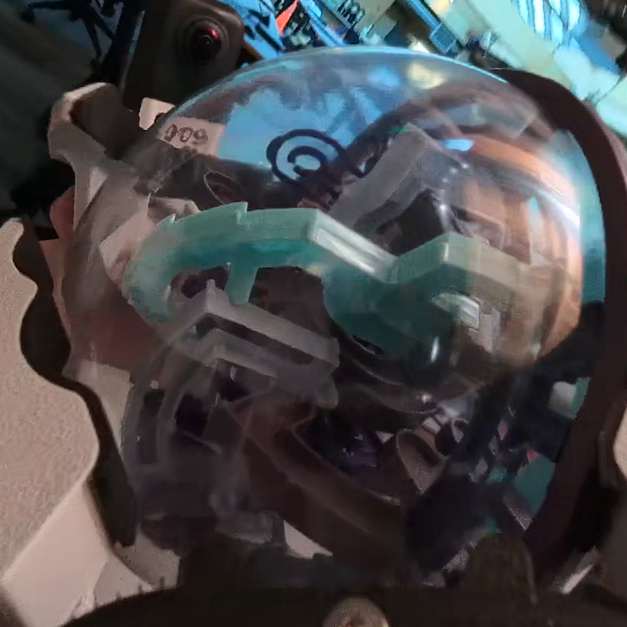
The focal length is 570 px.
[request] How distant is the spot at (227, 124) from the spot at (563, 520)?
[a] 20.1 centimeters
[b] 10.8 centimeters
[reply] b
[request] Is it the case that the spot at (282, 265) is closer to the camera than the spot at (595, 592)?
[a] Yes
[b] No
[reply] b
[request] Depth-wise, which is further back, the spot at (22, 222) or the spot at (563, 520)?
[a] the spot at (22, 222)
[b] the spot at (563, 520)
[reply] a
[request] More than 25 centimeters between the camera and the spot at (227, 124)?
[a] No
[b] Yes
[reply] a
[request] Please estimate how far the spot at (595, 592) lies from the spot at (493, 507).
[a] 3.6 centimeters
[b] 13.9 centimeters
[c] 7.1 centimeters
[d] 1.8 centimeters
[reply] a
